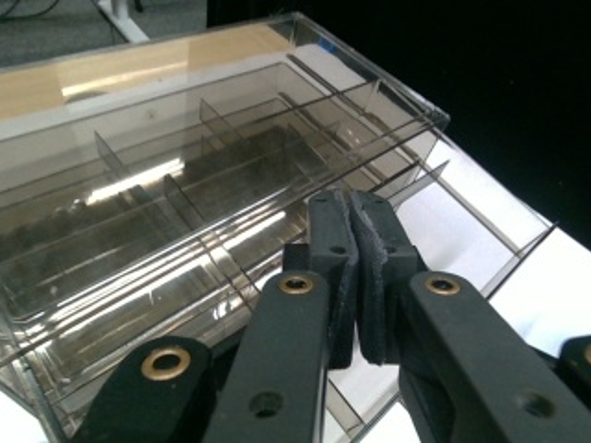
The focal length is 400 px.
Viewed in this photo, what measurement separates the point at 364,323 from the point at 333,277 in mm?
14

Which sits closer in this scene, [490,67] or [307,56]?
[307,56]

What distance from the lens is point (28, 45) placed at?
1.484 m

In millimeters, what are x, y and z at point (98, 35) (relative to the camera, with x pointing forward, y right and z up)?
(1605, -767, 727)

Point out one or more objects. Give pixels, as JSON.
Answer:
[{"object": "box", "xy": [111, 174]}]

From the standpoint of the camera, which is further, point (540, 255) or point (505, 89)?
point (505, 89)

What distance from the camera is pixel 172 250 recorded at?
0.461 feet

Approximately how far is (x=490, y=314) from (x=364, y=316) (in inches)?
1.15

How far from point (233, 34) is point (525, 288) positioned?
0.277m

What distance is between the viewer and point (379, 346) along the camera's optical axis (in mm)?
84

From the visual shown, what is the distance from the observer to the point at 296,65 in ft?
0.958

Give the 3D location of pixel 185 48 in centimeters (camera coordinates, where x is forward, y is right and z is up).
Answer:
(23.9, -6.4, 10.2)

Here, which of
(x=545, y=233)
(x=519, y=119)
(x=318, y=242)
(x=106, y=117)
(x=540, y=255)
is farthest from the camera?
(x=519, y=119)

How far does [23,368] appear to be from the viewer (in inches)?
4.40

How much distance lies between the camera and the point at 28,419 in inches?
7.49

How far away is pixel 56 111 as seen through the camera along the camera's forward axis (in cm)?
21.0

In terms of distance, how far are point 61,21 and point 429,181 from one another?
1866 millimetres

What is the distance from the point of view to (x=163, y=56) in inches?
9.16
